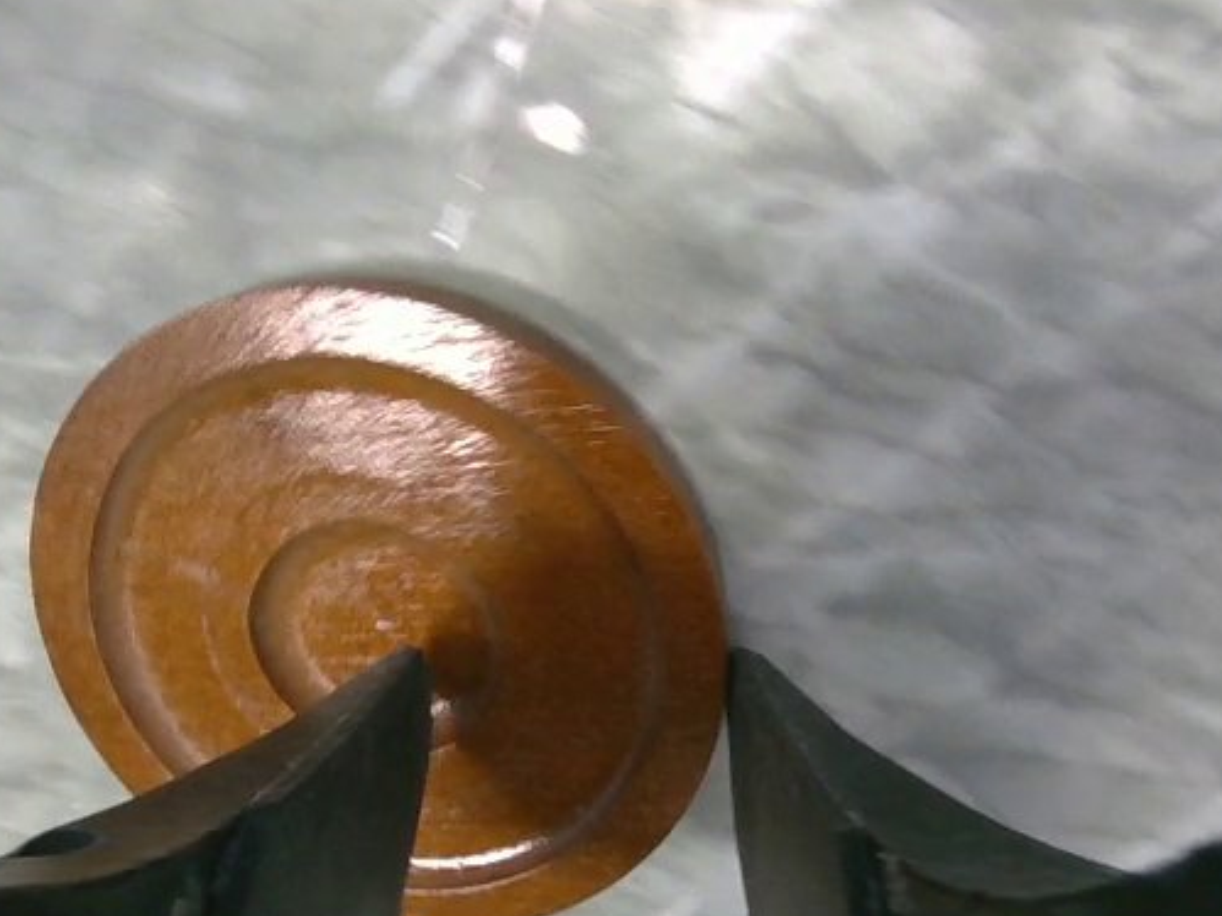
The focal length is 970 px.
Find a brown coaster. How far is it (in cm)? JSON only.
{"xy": [312, 481], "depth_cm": 14.6}
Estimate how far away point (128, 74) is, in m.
0.132
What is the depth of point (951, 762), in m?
0.150
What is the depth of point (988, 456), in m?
0.132
